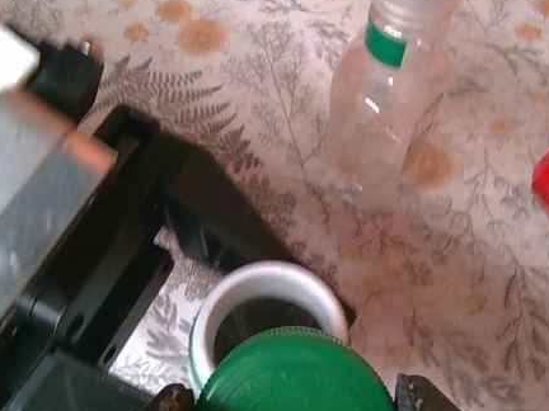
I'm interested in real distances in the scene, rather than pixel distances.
The distance from the spot at pixel column 212, row 220 to the spot at pixel column 544, row 218 is 27.8 cm.
The Euclidean distance from the spot at pixel column 430, row 187 to the spot at pixel column 470, row 57 measures 13.1 cm.
The distance from the camera to the spot at pixel column 212, row 220 comes out to 15.7 cm.
The estimated distance from the spot at pixel column 64, row 339 to the spot at pixel column 378, row 282 is 22.1 cm.
